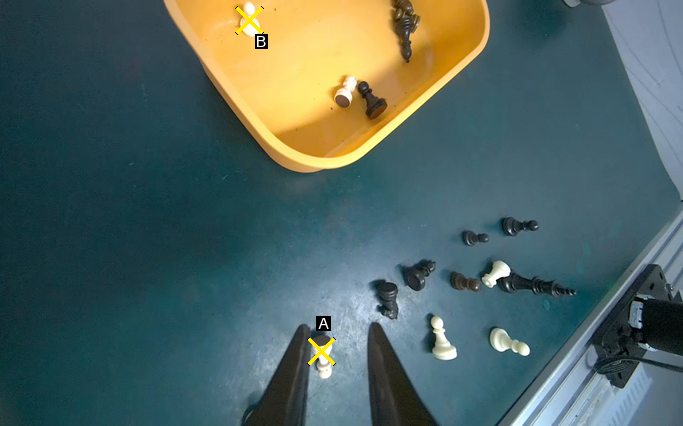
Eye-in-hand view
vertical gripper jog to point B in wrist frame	Up 13 cm
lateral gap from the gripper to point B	Left 7 cm
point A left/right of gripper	Left
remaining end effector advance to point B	18 cm
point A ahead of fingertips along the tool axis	6 cm
